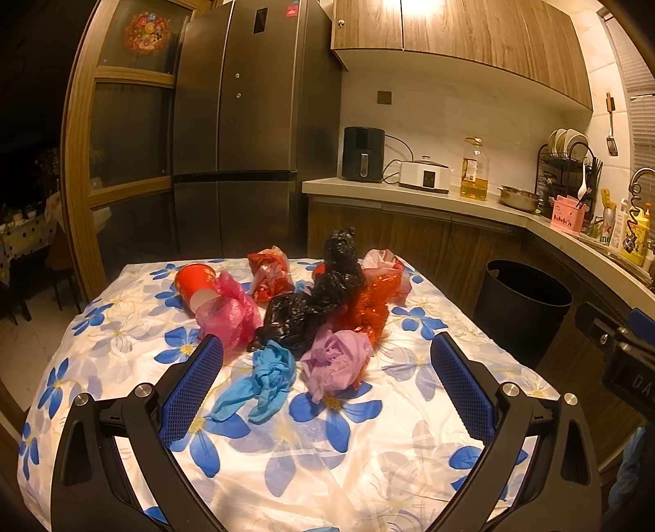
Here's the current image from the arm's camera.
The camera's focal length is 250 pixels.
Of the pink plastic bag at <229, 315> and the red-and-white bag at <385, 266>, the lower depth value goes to the pink plastic bag.
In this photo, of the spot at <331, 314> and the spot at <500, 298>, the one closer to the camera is the spot at <331, 314>.
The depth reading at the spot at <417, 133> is 1.28 m.
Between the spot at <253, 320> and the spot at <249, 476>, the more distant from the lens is the spot at <253, 320>.
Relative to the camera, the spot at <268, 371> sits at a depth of 0.24 m.
